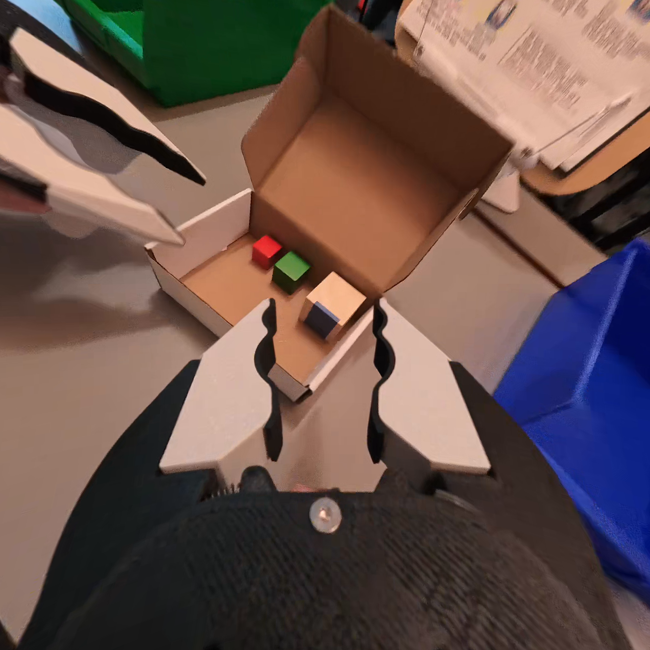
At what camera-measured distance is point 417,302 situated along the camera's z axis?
0.31 meters

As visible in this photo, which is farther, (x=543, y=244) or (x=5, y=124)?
(x=543, y=244)

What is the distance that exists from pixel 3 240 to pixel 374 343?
1.050ft

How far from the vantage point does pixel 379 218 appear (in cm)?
22.9

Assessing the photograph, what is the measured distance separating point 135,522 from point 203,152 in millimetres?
367

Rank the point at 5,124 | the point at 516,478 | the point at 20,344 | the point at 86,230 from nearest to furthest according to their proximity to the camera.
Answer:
1. the point at 516,478
2. the point at 5,124
3. the point at 86,230
4. the point at 20,344

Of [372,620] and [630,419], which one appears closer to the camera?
[372,620]

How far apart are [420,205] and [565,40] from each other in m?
0.28

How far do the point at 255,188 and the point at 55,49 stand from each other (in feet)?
0.42

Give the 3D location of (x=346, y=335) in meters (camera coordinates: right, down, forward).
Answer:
(0.019, 0.009, 0.233)

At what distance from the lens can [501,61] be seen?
12.43 inches

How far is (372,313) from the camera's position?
222 millimetres

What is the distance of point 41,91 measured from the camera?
5.65 inches

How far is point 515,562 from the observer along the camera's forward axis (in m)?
0.04

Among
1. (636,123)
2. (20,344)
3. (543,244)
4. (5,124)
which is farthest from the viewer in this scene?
(543,244)

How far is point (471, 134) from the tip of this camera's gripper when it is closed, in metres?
0.15

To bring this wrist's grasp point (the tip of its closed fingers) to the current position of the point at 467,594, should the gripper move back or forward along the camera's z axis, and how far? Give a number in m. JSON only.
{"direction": "back", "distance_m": 0.112}

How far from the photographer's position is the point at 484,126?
171 mm

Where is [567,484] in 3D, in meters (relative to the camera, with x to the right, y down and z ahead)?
(0.184, 0.121, 0.206)

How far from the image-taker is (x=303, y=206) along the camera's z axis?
236 mm

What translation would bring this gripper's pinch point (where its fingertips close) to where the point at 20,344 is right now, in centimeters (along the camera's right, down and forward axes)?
(-21.3, 2.8, 3.8)

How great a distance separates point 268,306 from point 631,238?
6.991 feet

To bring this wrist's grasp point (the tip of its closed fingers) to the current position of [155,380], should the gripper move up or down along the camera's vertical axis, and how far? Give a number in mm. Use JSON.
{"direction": "down", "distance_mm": 56}

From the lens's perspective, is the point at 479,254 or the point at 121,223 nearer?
the point at 121,223

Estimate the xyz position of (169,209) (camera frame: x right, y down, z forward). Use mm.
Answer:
(-154, -115, 269)

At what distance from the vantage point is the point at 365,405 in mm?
243

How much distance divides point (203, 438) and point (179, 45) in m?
0.41
